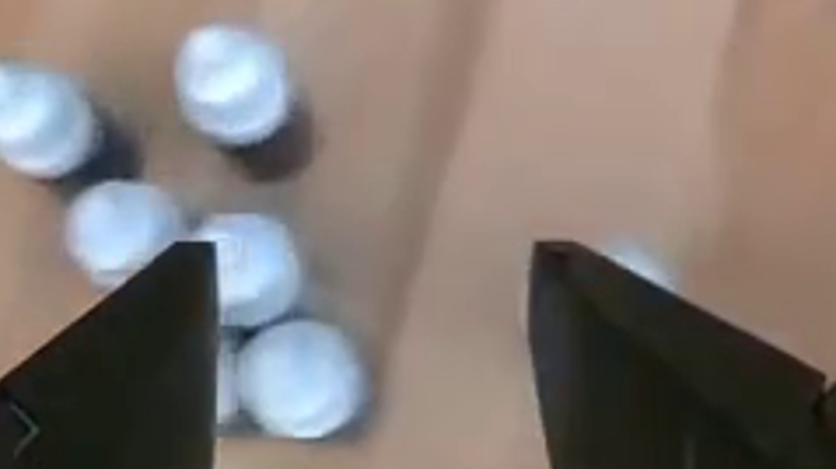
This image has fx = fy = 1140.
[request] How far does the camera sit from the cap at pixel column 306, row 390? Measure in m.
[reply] 0.168m.
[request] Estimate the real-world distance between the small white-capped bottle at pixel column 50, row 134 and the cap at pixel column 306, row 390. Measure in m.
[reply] 0.061m.
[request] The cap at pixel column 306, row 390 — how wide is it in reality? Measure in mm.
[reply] 19mm.
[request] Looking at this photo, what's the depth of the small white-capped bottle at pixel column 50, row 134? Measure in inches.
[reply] 7.6in.
